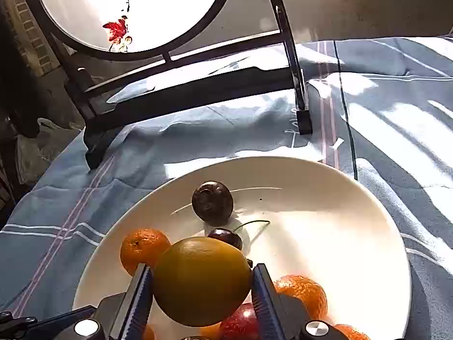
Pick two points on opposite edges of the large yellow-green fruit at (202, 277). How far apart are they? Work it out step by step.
True span: about 3.7 cm
Edges: (202, 236), (202, 327)
Span in the image = 327 - 236 = 91 px
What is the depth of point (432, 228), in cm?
19.1
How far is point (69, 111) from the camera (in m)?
1.25
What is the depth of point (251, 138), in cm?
37.5
